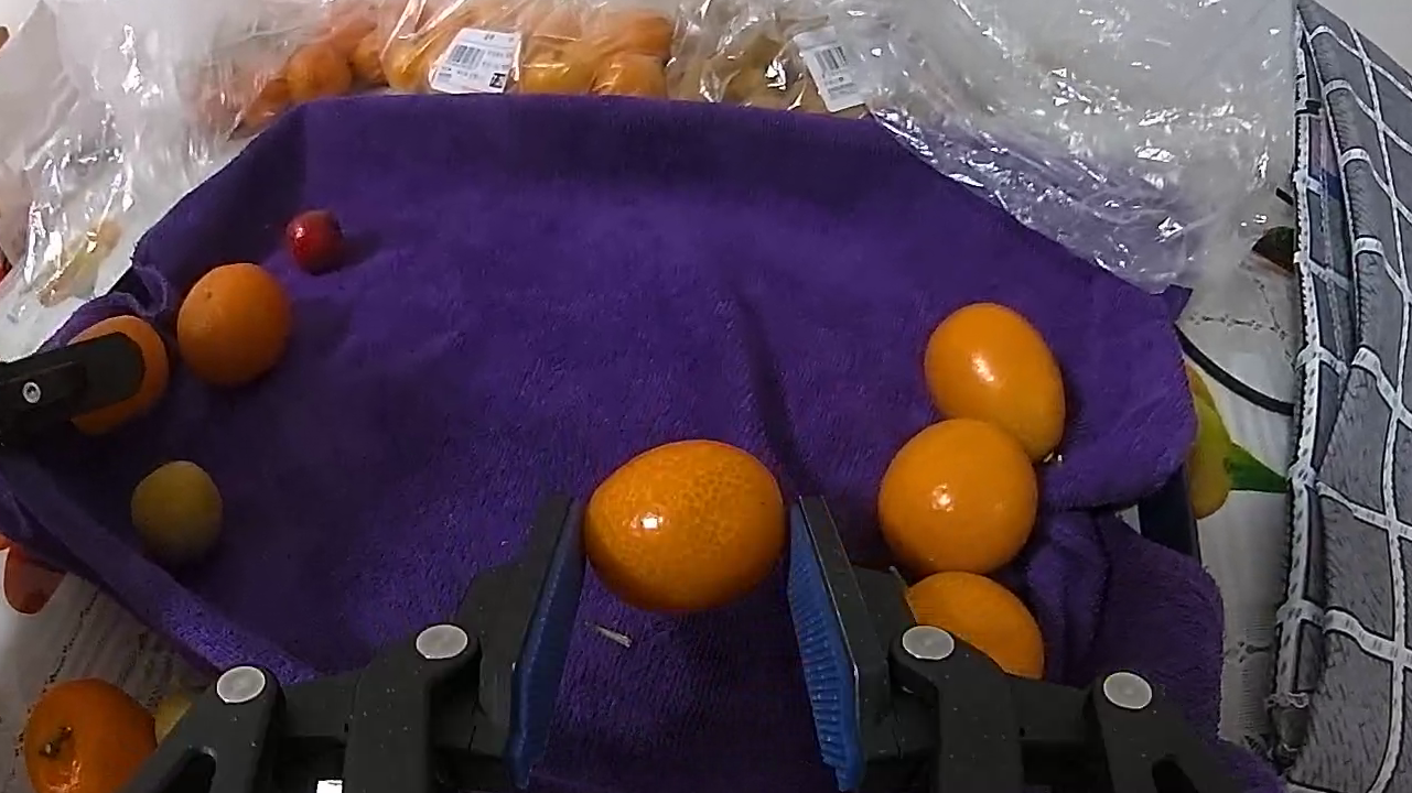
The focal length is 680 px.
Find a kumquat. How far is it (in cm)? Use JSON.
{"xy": [686, 523], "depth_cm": 10.7}
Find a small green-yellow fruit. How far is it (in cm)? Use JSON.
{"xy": [176, 509], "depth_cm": 13.5}
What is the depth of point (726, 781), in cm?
10.8
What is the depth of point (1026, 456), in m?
0.128
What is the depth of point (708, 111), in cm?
22.2
